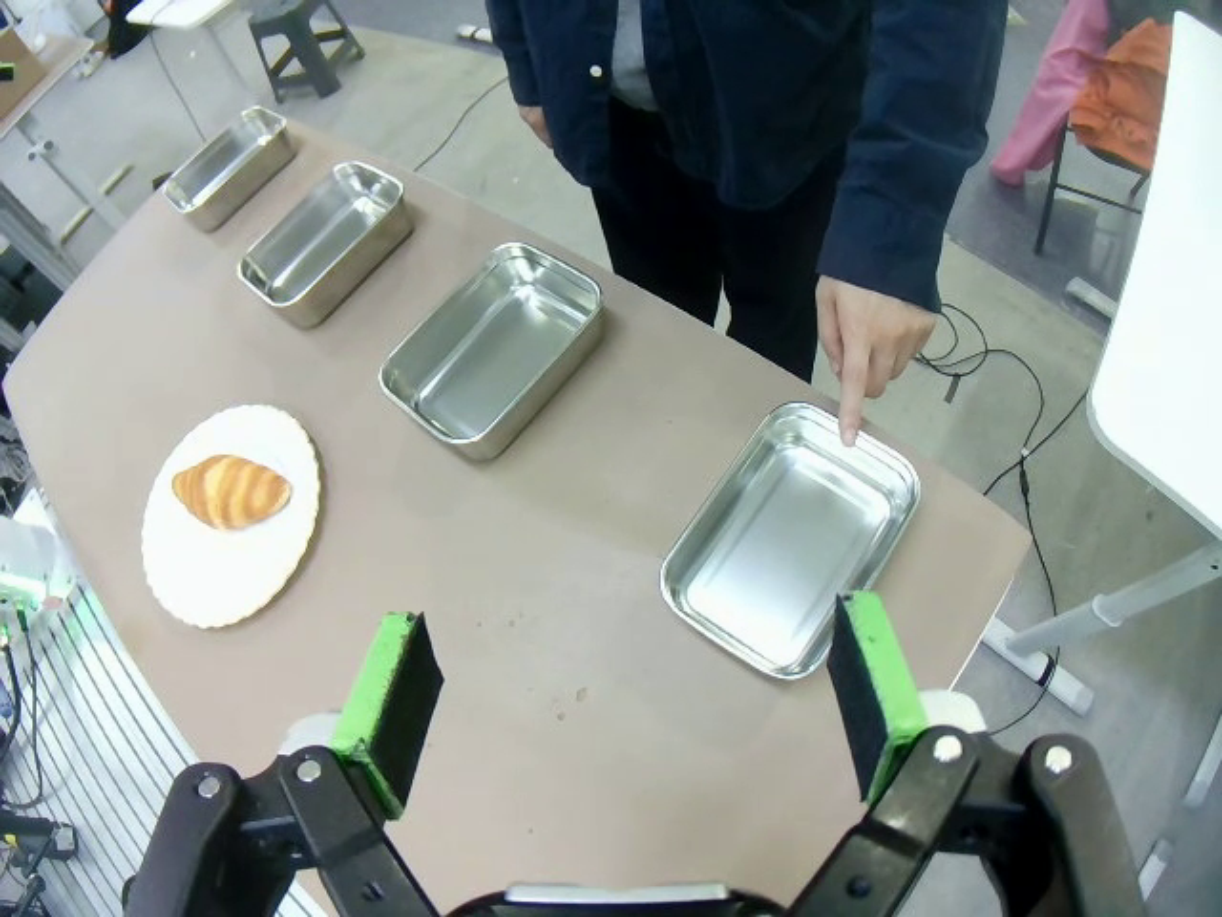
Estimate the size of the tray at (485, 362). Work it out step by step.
Real size ≈ 18.9 cm
Edges: (426, 425), (567, 267)
Size in the image = √((567 − 426)² + (425 − 267)²) = 212 px
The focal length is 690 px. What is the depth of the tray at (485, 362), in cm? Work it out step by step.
Distance from the camera = focal length × real size / size in the image = 690 × 18.9 / 212 = 61.5 cm
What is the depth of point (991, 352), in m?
1.52
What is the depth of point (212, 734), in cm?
51.9
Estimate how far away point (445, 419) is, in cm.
60.6
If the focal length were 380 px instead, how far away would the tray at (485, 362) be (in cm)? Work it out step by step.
Distance from the camera = focal length × real size / size in the image = 380 × 18.9 / 212 = 33.9 cm
